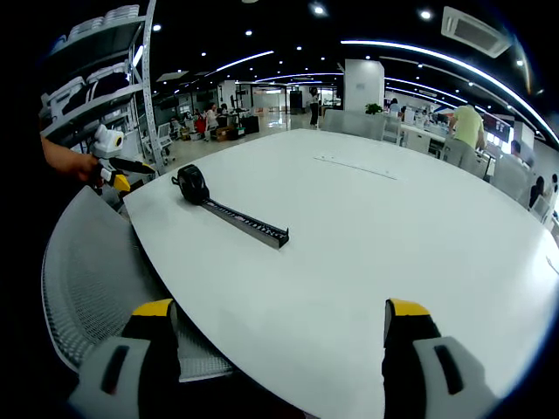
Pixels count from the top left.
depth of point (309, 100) Approx. 5.303 metres
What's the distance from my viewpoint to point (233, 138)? Approx. 4.255 metres
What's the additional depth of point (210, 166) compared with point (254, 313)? Approx. 0.432 metres
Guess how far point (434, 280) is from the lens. Approx. 0.199 metres
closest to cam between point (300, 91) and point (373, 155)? Point (373, 155)
